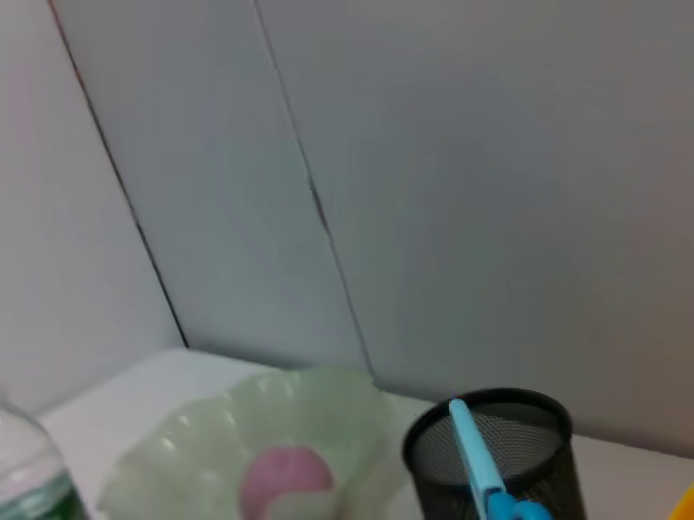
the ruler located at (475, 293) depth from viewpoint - ruler not visible
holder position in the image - (531, 434)
